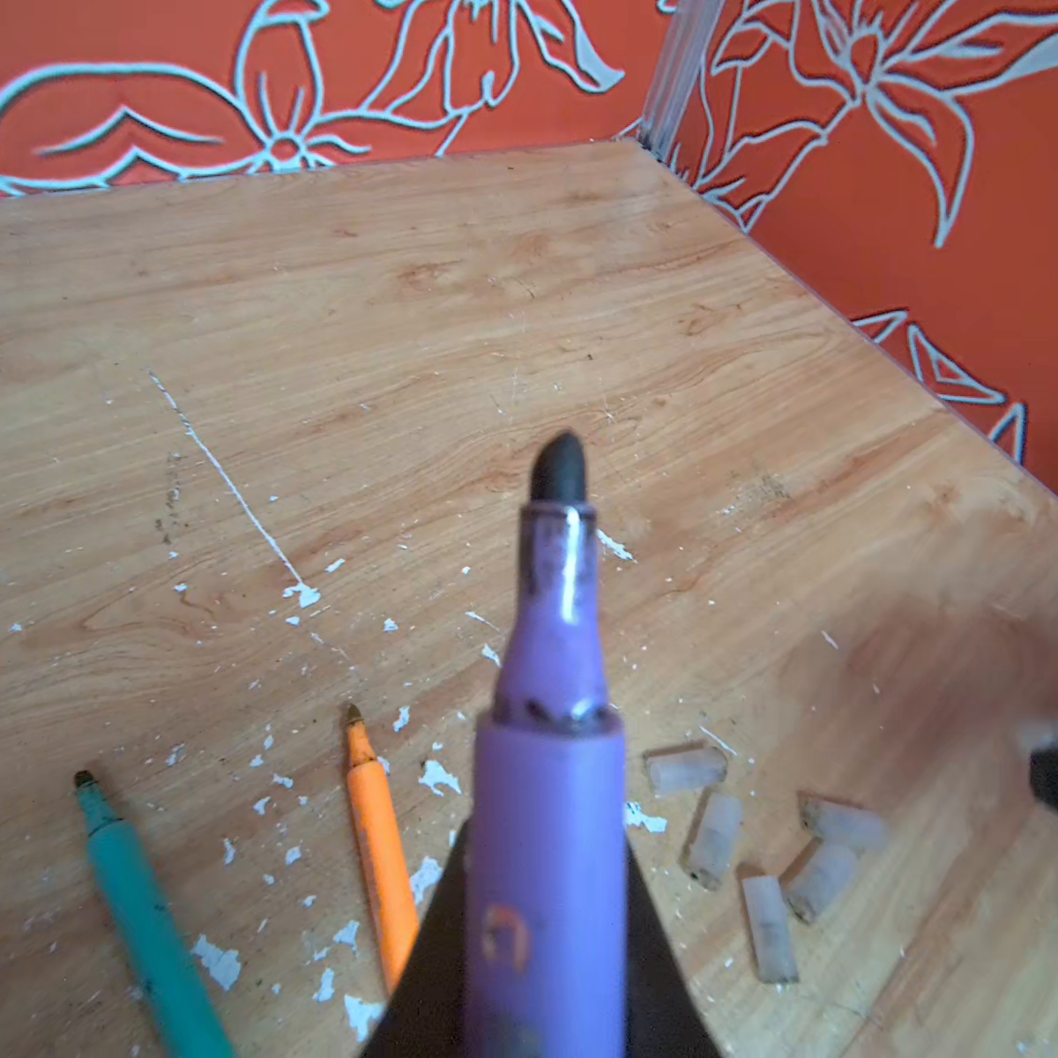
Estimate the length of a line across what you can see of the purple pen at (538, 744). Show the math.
True span ≈ 1.4 cm
Edges: (475, 744), (625, 746)
Span in pixels = √((625 − 475)² + (746 − 744)²) = 150 px
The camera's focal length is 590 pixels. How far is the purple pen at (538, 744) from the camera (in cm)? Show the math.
Depth = focal length × true span ÷ span in pixels = 590 × 1.4 ÷ 150 = 5.5 cm
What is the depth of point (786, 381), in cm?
49.6
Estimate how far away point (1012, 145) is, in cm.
50.1
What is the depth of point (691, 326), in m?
0.51
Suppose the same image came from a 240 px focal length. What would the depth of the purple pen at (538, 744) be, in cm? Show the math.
Depth = focal length × true span ÷ span in pixels = 240 × 1.4 ÷ 150 = 2.2 cm
